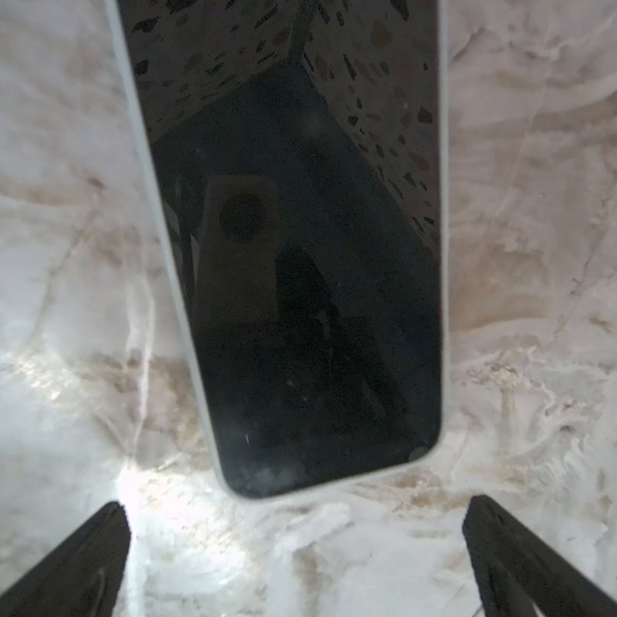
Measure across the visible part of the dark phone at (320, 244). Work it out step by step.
Actual size ≈ 7.2 cm
Opposite edges: (172, 250), (444, 240)
Size in pixels = √((444 − 172)² + (250 − 240)²) = 272 px
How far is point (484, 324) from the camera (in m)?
0.12
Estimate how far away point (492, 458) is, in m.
0.13
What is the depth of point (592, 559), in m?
0.15
